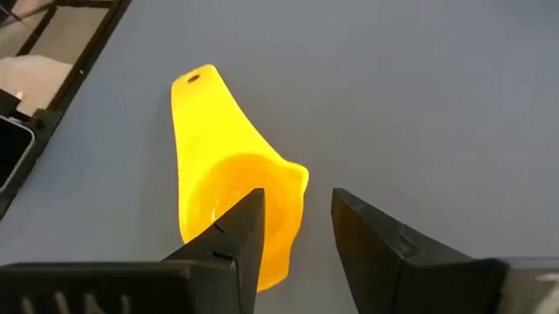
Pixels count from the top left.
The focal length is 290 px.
How far away from the viewer does the yellow measuring cup sit? In centimeters, please.
11.9 centimeters.
What's the image-vertical offset of the yellow measuring cup from the gripper's line in the wrist camera? In centimeters, please.
Up: 1.2 centimeters.
What is the lateral distance, with direction, from the gripper tips to the yellow measuring cup? In centimeters, please.
Left: 3.1 centimeters.
